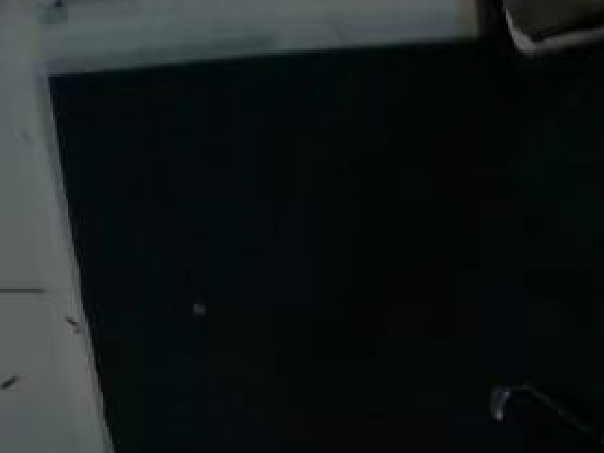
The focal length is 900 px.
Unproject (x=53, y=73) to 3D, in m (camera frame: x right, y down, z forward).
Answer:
(-0.143, -0.088, 0.507)

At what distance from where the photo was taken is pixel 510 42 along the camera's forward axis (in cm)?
45.7

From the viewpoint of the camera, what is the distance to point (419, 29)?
0.46 meters

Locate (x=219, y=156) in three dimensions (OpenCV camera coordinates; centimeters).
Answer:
(-4.6, -3.9, 50.4)

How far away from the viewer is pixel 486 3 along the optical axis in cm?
45.3

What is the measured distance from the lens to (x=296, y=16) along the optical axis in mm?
470

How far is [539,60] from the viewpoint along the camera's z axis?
457 millimetres

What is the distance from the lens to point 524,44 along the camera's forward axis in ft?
1.49

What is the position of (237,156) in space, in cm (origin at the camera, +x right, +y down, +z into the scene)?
(-3.6, -3.9, 50.2)

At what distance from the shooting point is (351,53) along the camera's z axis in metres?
0.47

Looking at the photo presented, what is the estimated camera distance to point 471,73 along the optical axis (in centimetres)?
46.6

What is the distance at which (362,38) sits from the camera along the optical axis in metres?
0.47
